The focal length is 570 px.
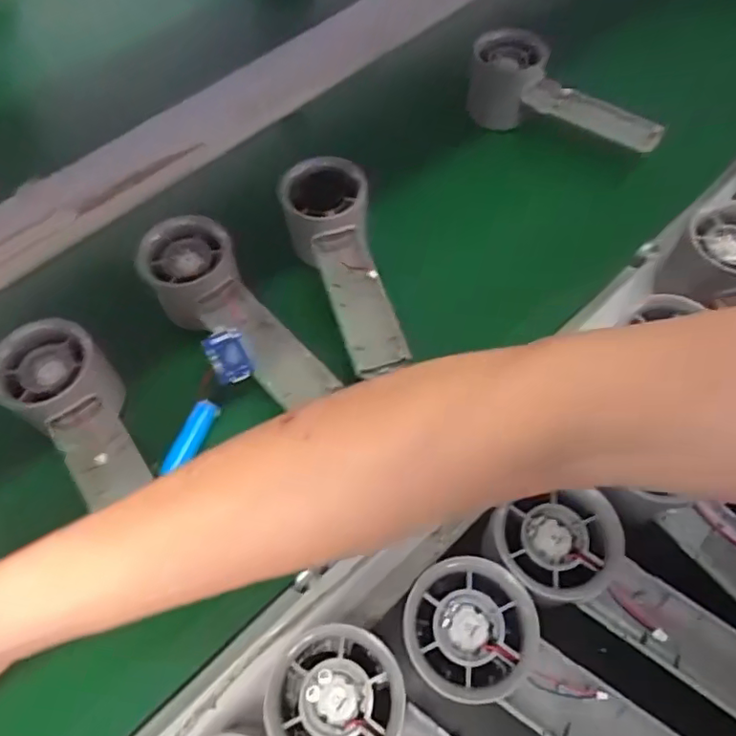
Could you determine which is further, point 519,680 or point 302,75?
point 302,75

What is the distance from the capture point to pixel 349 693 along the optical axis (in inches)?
9.67

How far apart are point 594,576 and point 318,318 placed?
21.3 cm

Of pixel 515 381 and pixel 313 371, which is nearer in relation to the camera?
pixel 515 381

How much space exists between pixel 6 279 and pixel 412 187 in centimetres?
36.0

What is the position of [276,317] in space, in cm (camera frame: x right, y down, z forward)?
(-5.9, -3.2, 36.7)

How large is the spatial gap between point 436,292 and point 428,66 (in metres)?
0.258

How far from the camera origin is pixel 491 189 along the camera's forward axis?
1.848ft

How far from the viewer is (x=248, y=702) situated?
0.282 m

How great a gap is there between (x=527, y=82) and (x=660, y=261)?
0.577 ft

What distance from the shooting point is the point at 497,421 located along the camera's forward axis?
20.3 centimetres

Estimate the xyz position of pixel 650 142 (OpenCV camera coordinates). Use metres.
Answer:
(0.219, -0.175, 0.444)

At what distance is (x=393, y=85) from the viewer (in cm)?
52.4

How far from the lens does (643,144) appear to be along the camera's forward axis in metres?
0.445

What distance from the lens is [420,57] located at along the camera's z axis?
1.823ft

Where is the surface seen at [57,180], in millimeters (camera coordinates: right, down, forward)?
(-253, -153, 467)

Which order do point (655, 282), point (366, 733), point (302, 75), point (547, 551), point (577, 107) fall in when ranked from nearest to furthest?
point (366, 733) < point (547, 551) < point (655, 282) < point (577, 107) < point (302, 75)

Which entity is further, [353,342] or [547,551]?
[353,342]

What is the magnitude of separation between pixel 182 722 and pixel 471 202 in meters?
0.497

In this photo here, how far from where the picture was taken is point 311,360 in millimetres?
349

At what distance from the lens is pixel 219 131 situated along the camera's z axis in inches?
20.65

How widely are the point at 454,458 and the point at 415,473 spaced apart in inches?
0.59

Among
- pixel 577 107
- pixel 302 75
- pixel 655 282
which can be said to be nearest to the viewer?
pixel 655 282
